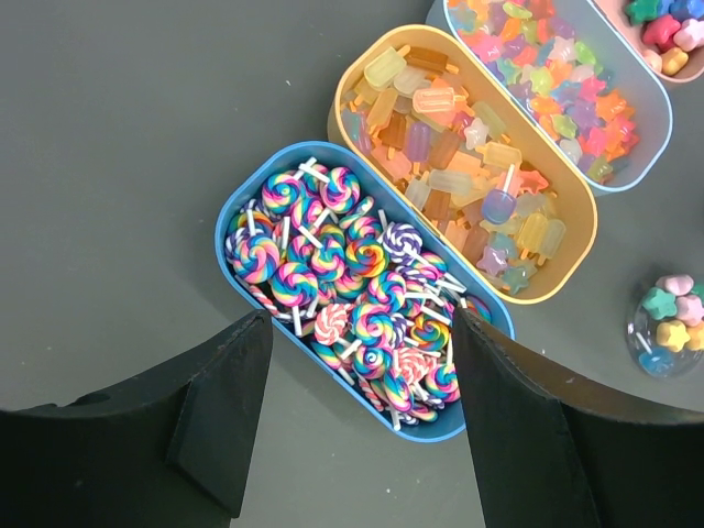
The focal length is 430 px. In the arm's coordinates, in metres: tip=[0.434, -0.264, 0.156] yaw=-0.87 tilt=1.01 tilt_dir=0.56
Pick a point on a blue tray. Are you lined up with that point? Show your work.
Blue tray: pixel (331, 154)
Where the gripper would land if lowered vertically: (326, 320)
Gap right in the image ≈ 0.003 m
Gap up in the image ≈ 0.096 m
Image right, in the arm's axes = (cos(yaw), sin(yaw)) = (cos(-0.87), sin(-0.87)) = (0.645, -0.764)
Image up, in the arm's axes = (-sin(yaw), cos(yaw)) = (0.764, 0.645)
Move = gap right × image right + gap up × image up = 0.003 × (0.645, -0.764) + 0.096 × (0.764, 0.645) = (0.075, 0.060) m
Goal = tip + move = (0.434, -0.264) + (0.075, 0.060) = (0.509, -0.204) m
Distance to move = √(0.075² + 0.060²) = 0.096 m
Lined up (within 0.02 m)? 0.096 ≥ 0.02, so no
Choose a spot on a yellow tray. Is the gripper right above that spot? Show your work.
Yellow tray: pixel (541, 153)
Where the gripper would land if lowered vertically: (326, 320)
Gap right in the image ≈ 0.146 m
Gap up in the image ≈ 0.111 m
Image right, in the arm's axes = (cos(yaw), sin(yaw)) = (cos(-0.87), sin(-0.87)) = (0.645, -0.764)
Image up, in the arm's axes = (-sin(yaw), cos(yaw)) = (0.764, 0.645)
Move = gap right × image right + gap up × image up = 0.146 × (0.645, -0.764) + 0.111 × (0.764, 0.645) = (0.179, -0.040) m
Goal = tip + move = (0.434, -0.264) + (0.179, -0.040) = (0.613, -0.304) m
Distance to move = √(0.179² + (-0.040)²) = 0.183 m
Lined up (within 0.02 m)? 0.183 ≥ 0.02, so no
